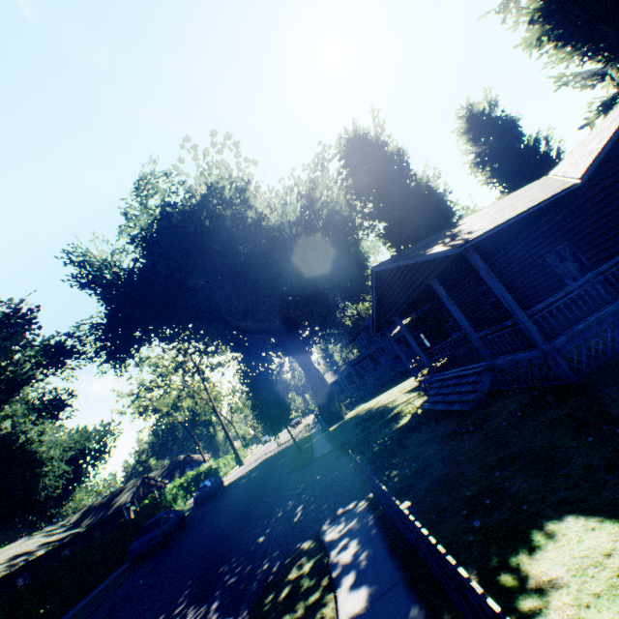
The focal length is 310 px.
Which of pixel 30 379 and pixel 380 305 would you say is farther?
pixel 30 379

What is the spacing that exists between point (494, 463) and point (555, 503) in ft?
6.62

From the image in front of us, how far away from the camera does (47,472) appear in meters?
39.2

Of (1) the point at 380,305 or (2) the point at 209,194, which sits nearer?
(1) the point at 380,305

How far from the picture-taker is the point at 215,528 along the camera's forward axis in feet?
50.3

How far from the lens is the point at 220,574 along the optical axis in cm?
900

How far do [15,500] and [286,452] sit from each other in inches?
1452

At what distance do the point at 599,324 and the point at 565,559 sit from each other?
7.42 meters

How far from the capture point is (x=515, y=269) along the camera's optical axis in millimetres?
14078

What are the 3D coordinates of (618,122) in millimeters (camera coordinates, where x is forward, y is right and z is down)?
(9875, 9860, -5971)

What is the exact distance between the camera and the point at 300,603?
532 cm

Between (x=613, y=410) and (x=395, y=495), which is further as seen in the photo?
(x=395, y=495)

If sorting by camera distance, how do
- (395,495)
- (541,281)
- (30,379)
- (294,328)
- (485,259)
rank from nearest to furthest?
(395,495), (541,281), (485,259), (30,379), (294,328)

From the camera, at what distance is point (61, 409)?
25.9 m

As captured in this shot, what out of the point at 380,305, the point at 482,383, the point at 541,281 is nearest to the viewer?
the point at 482,383

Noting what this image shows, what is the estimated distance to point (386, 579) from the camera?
15.3 ft

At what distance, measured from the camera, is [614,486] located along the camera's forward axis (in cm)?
410

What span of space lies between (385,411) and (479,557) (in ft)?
55.5

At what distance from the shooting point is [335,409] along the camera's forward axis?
31359 millimetres

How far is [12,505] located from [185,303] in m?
38.2

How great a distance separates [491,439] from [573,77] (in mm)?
23179

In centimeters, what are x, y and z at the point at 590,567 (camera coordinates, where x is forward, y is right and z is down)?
(326, 296, 271)

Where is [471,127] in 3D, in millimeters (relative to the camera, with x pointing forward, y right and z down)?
(25234, 13209, -14865)
